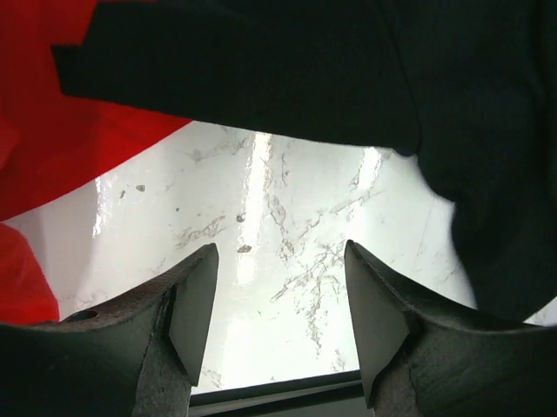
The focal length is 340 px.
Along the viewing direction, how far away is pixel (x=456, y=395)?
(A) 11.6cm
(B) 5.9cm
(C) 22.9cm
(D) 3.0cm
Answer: B
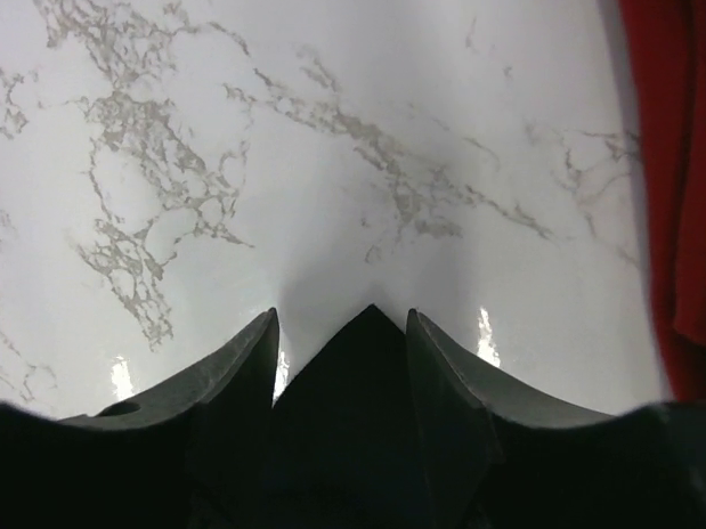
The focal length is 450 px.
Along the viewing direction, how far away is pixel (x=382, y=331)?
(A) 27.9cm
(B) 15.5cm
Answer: B
